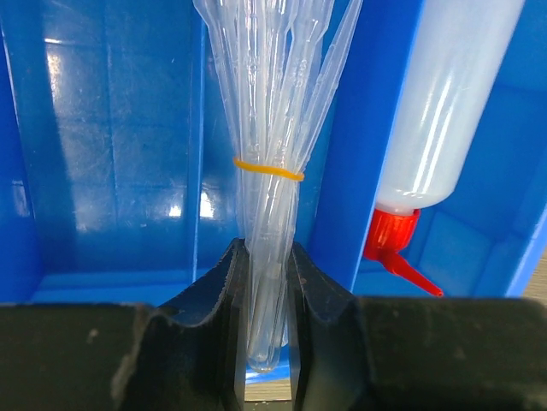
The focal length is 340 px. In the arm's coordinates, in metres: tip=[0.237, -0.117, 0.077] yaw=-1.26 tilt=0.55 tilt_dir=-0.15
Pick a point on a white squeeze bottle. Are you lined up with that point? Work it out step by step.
White squeeze bottle: pixel (464, 34)
Going straight down, the gripper lands at: (266, 248)
Offset right in the image ≈ 0.086 m
Offset up in the image ≈ 0.088 m
Image right, in the arm's axes = (cos(yaw), sin(yaw)) = (cos(-1.26), sin(-1.26)) = (0.306, -0.952)
Image up, in the arm's axes = (-sin(yaw), cos(yaw)) = (0.952, 0.306)
Move = offset right × image right + offset up × image up = 0.086 × (0.306, -0.952) + 0.088 × (0.952, 0.306) = (0.110, -0.055) m
Target = tip + move = (0.237, -0.117) + (0.110, -0.055) = (0.347, -0.172) m
Length of the move = √(0.110² + (-0.055)²) = 0.123 m
Lined up (within 0.02 m)? 0.123 ≥ 0.02, so no
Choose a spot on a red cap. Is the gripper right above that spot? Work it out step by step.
Red cap: pixel (390, 233)
Going straight down, the gripper lands at: (266, 248)
Offset right in the image ≈ 0.074 m
Offset up in the image ≈ -0.010 m (measured parallel to the ground, though from here the point appears above the landing spot)
Image right, in the arm's axes = (cos(yaw), sin(yaw)) = (cos(-1.26), sin(-1.26)) = (0.306, -0.952)
Image up, in the arm's axes = (-sin(yaw), cos(yaw)) = (0.952, 0.306)
Move = offset right × image right + offset up × image up = 0.074 × (0.306, -0.952) + (-0.010) × (0.952, 0.306) = (0.013, -0.074) m
Target = tip + move = (0.237, -0.117) + (0.013, -0.074) = (0.250, -0.191) m
Length of the move = √(0.013² + (-0.074)²) = 0.075 m
Lined up (within 0.02 m)? 0.075 ≥ 0.02, so no
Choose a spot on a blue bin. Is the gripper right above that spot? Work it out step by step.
Blue bin: pixel (118, 173)
Going straight down, the gripper lands at: (266, 248)
Offset right in the image ≈ -0.066 m
Offset up in the image ≈ 0.022 m
Image right, in the arm's axes = (cos(yaw), sin(yaw)) = (cos(-1.26), sin(-1.26)) = (0.306, -0.952)
Image up, in the arm's axes = (-sin(yaw), cos(yaw)) = (0.952, 0.306)
Move = offset right × image right + offset up × image up = -0.066 × (0.306, -0.952) + 0.022 × (0.952, 0.306) = (0.001, 0.070) m
Target = tip + move = (0.237, -0.117) + (0.001, 0.070) = (0.238, -0.047) m
Length of the move = √(0.001² + 0.070²) = 0.070 m
Lined up (within 0.02 m)? 0.070 ≥ 0.02, so no
